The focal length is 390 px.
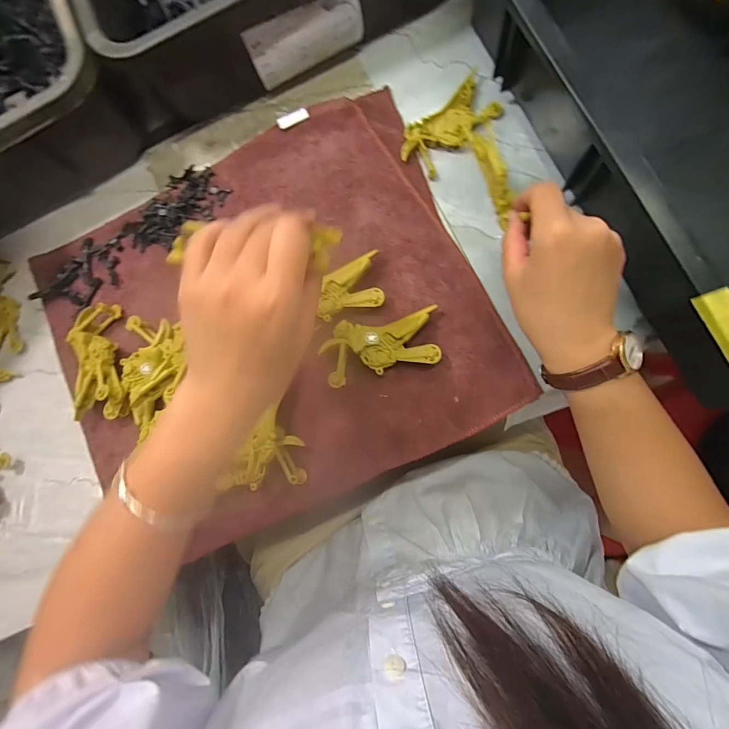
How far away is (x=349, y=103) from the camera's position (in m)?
0.37

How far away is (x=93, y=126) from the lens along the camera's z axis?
14.76 inches

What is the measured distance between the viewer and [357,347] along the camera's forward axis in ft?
1.09

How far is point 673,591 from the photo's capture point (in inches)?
8.83

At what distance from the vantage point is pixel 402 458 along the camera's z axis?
0.34 m

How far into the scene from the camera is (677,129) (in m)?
0.33

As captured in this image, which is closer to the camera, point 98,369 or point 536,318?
point 536,318

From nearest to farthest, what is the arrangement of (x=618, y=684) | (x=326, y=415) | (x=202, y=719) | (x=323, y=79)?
(x=618, y=684), (x=202, y=719), (x=326, y=415), (x=323, y=79)

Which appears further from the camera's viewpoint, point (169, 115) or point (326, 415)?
point (169, 115)

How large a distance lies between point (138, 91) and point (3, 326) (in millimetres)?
273

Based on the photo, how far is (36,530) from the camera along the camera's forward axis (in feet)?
1.23

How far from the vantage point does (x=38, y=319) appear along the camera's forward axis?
40.2cm

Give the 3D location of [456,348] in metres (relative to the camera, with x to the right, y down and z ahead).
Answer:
(0.079, -0.014, 0.337)

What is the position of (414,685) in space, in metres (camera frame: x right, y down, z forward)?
(0.026, 0.167, 0.203)

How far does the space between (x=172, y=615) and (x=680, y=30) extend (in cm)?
75.1

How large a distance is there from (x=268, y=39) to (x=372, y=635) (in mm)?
471

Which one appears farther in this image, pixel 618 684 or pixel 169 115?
pixel 169 115

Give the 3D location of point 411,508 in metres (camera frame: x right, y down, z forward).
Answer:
(0.051, 0.156, 0.423)

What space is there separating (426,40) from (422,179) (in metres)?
0.15

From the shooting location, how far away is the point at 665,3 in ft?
1.09

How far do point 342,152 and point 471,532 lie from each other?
15.53 inches

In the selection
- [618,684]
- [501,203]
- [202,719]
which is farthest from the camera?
[501,203]

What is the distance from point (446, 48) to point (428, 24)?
0.104ft
